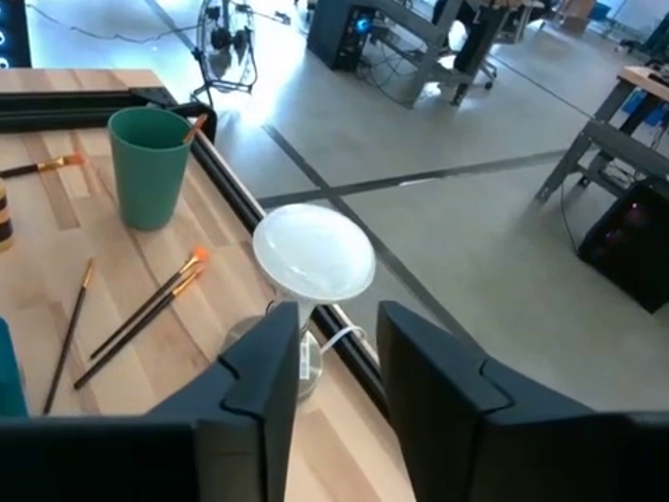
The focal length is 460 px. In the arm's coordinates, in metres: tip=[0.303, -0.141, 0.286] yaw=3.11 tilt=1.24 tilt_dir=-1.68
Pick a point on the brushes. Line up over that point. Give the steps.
Brushes: pixel (147, 314)
Where the gripper would land: below the image
Gap right in the image ≈ -0.107 m
Gap up in the image ≈ 0.229 m
Image right, in the arm's axes = (cos(yaw), sin(yaw)) = (cos(3.11), sin(3.11)) = (-1.000, 0.032)
Image up, in the arm's axes = (-sin(yaw), cos(yaw)) = (-0.032, -1.000)
Move = gap right · image right + gap up · image up = -0.107 · (-1.000, 0.032) + 0.229 · (-0.032, -1.000) = (0.100, -0.232) m
Goal = tip + move = (0.303, -0.141) + (0.100, -0.232) = (0.403, -0.373) m
Distance to move = √(0.100² + (-0.232)²) = 0.253 m
Lined up before the move (within 0.02 m)? 0.253 ≥ 0.02, so no
